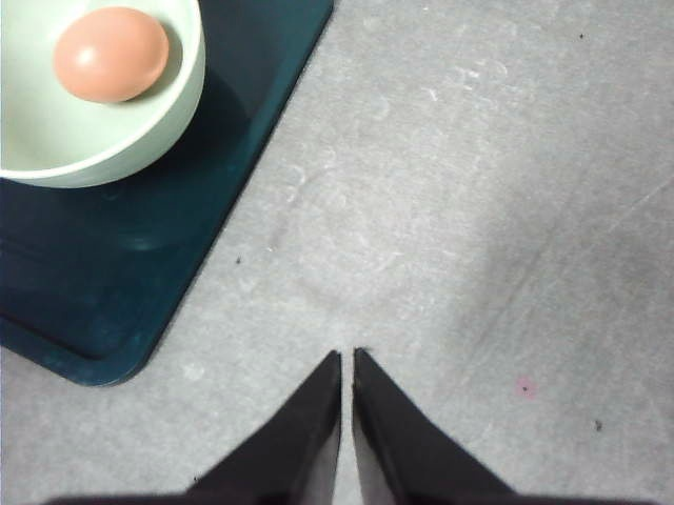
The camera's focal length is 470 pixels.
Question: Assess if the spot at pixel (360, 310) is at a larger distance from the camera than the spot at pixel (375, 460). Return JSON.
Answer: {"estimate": true}

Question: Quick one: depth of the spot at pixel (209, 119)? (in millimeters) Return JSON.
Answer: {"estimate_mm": 270}

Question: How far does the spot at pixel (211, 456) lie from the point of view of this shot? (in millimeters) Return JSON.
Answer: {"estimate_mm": 229}

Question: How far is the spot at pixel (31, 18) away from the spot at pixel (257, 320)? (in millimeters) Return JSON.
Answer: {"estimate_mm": 193}

